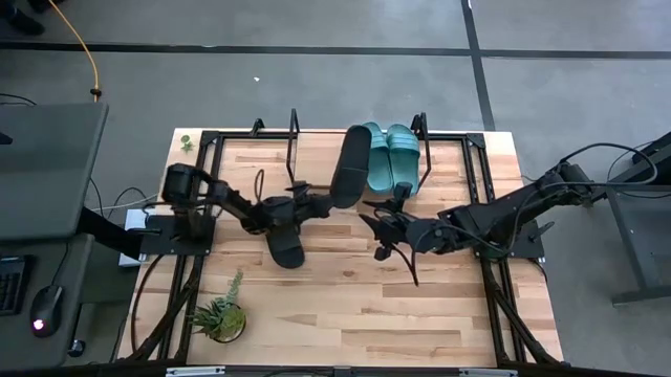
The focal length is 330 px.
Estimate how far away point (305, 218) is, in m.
0.926
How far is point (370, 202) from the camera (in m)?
0.761
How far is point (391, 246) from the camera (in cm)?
67.2
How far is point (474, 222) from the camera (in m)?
0.651
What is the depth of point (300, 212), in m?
0.912
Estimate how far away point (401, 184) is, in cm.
70.0
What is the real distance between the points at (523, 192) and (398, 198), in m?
0.241
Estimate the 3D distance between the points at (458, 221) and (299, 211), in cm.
42.4
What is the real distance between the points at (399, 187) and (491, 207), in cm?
18.2
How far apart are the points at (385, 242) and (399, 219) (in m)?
0.059
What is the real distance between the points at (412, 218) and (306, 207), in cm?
31.9
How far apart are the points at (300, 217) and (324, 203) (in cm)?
9.2
